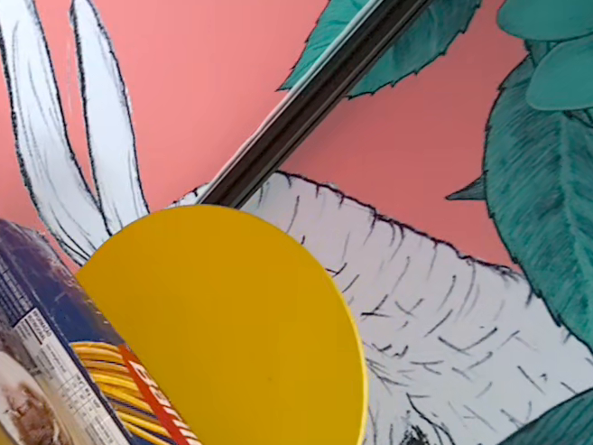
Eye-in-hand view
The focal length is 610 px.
what is distance of the spot at pixel column 173, row 273 to the camera
(in m)
Answer: 0.358 m.
what is distance of the spot at pixel column 293, row 151 to the camera
(in m)
Answer: 0.713 m.
what is distance of the spot at pixel column 92, row 414 to the camera
(in m)
Answer: 0.249 m.
what is distance of the spot at pixel column 511, row 36 to the camera
(in m)
Answer: 0.684 m.
what is distance of the spot at pixel column 23, row 425 to the camera
(in m)
Answer: 0.195 m.
